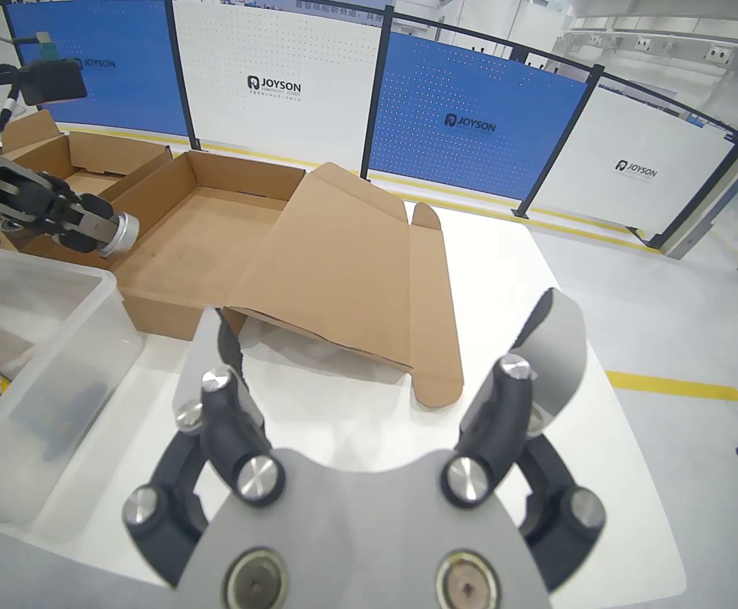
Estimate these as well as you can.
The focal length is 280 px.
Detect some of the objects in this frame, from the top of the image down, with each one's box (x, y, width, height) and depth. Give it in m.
blue partition panel: [7, 0, 180, 135]; 1.811 m
white partition panel: [174, 2, 207, 168]; 1.983 m
blue partition panel: [369, 33, 216, 167]; 2.036 m
white partition panel: [532, 88, 200, 145]; 2.090 m
open brown cardboard box: [110, 152, 353, 255]; 0.358 m

